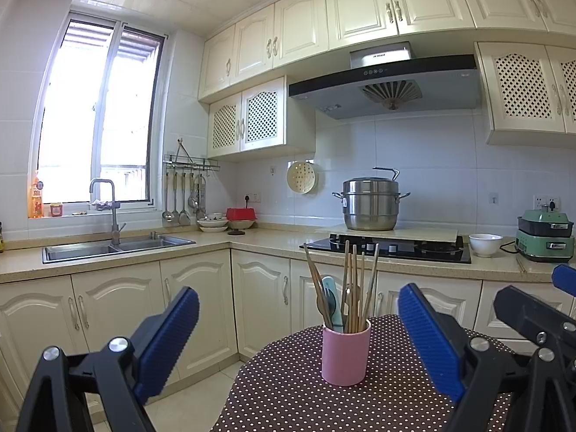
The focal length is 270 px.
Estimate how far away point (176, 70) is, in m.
1.553
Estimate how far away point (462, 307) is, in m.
0.743
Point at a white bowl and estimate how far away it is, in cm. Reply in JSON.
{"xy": [485, 245], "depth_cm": 82.4}
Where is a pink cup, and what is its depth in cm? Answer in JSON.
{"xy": [344, 351], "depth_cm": 37.1}
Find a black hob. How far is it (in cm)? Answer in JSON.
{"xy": [405, 249], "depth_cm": 105.6}
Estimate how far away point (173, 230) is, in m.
1.629
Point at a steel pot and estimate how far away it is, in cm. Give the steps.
Position in the image: (369, 200)
Edges: (344, 217), (398, 191)
Apparent size = √((398 - 344)² + (217 - 191)²) = 60 px
True size ≈ 27.5 cm
Depth = focal length · true size / apparent size = 270 · 27.5 / 60 = 123.8 cm
